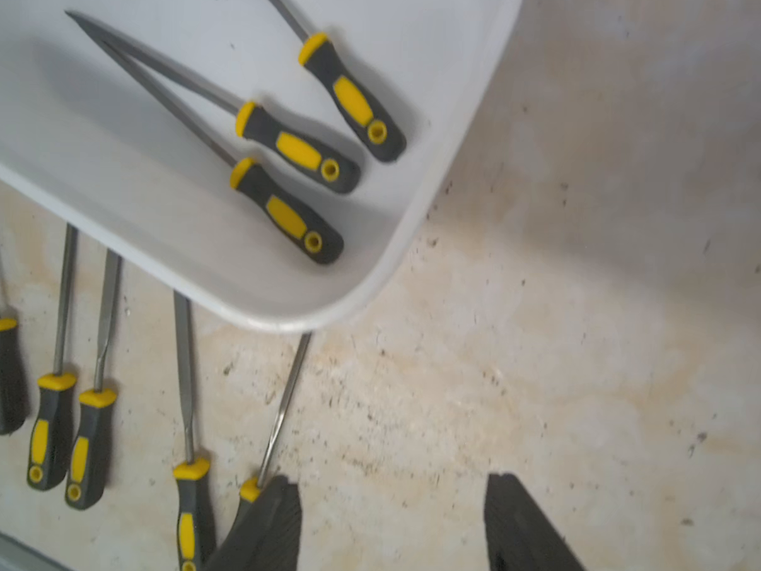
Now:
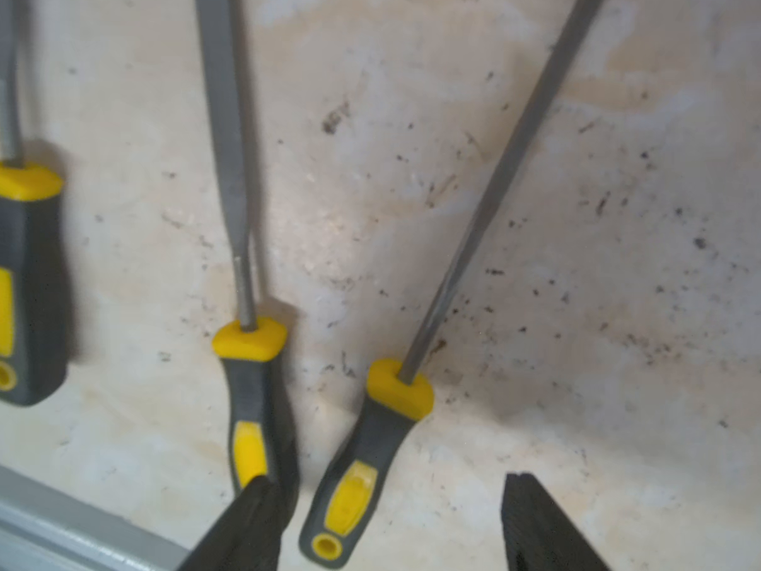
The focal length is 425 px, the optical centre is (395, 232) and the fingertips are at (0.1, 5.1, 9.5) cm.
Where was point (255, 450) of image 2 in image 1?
[189, 532]
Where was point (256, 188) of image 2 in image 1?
[196, 397]
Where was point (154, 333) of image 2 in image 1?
[148, 469]
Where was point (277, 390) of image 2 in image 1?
[203, 495]
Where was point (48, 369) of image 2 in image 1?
[95, 490]
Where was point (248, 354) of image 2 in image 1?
[189, 476]
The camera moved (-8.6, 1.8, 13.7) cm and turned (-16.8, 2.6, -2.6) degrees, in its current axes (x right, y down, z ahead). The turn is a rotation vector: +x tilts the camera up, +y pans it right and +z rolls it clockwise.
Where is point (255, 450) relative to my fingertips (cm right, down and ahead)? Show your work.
Match in image 1: (189, 532)
Lens distortion: small, but non-square pixels can throw off triangulation
Depth ≈ 10.6 cm
Right of the camera ≈ -3.5 cm
Down from the camera ≈ 5.0 cm
From the fingertips = (right, down, depth) - fingertips = (-3.5, 5.0, 10.6) - (0.1, 5.1, 9.5) = (-3.6, -0.1, 1.1) cm
Between the fingers? maybe
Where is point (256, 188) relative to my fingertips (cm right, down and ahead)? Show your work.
Match in image 1: (196, 397)
Lens distortion: small
With the camera's turn undone = (196, 397) rotated by (16.8, -2.6, 2.6) degrees = (181, 258)
Shift in x = 181 - 256 = -75 px
Pixels from centre = 181 - 395 = -214 px
Depth = (focal length · move right - pixels from centre · move ahead) / shift = (425 · (-8.6) - (-214) · 13.7) / (-75) = (-3655 - (-2931.8)) / (-75) = -723.2 / (-75) = 9.6 cm
Right of the camera = (x - centre x) · depth / focal length = (256 - 395) · 9.6 / 425 = -3.1 cm
Down from the camera = (y - centre y) · depth / focal length = (188 - 232) · 9.6 / 425 = -1.0 cm
From the fingertips = (right, down, depth) - fingertips = (-3.1, -1.0, 9.6) - (0.1, 5.1, 9.5) = (-3.2, -6.1, 0.1) cm
Between the fingers? no
